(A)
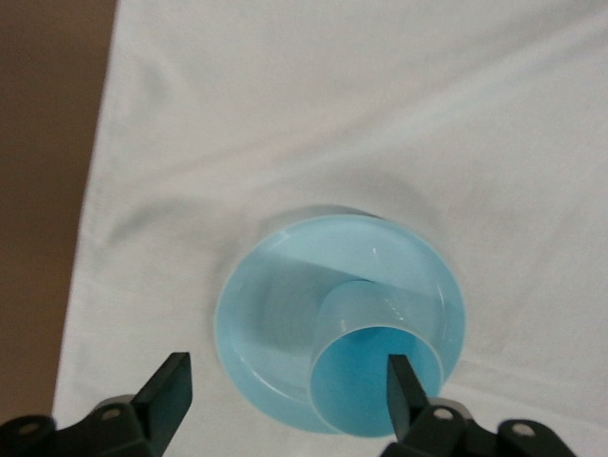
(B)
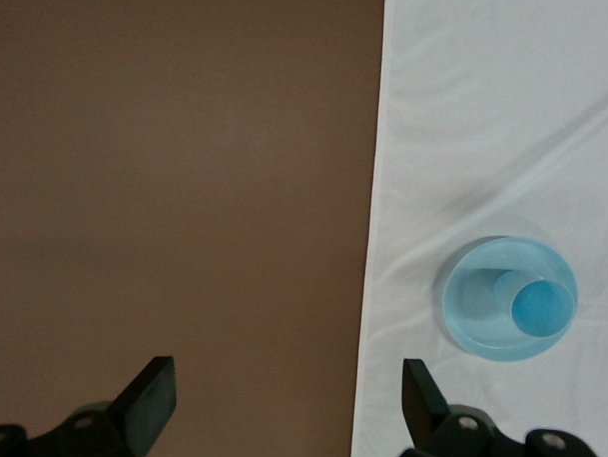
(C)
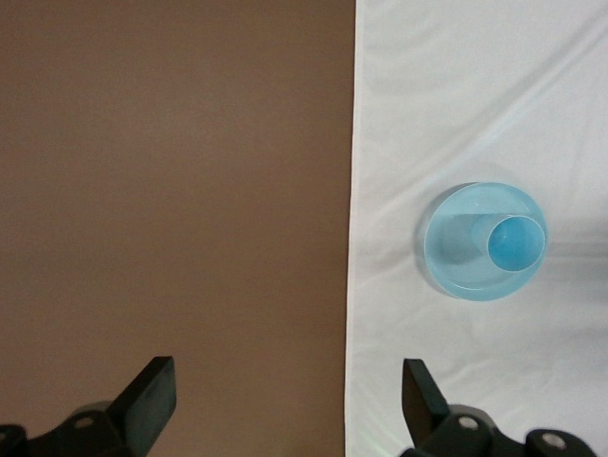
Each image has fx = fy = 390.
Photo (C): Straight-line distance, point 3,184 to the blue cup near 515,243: 77.2cm.
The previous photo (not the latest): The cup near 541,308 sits 49.8cm from the camera.
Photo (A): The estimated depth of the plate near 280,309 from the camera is 28.8cm.
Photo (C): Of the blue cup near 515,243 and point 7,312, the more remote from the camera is point 7,312.
